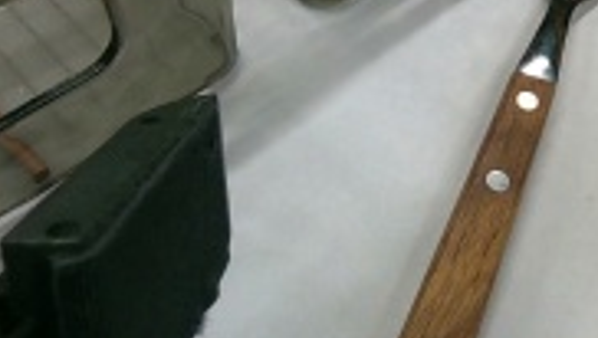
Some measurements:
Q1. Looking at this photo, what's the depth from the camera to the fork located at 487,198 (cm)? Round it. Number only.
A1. 17

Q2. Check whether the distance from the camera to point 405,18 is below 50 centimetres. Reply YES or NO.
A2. YES

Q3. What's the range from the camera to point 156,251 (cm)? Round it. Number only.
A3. 8

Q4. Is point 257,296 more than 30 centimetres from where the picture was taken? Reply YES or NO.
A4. NO

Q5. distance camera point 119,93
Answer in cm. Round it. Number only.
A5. 18

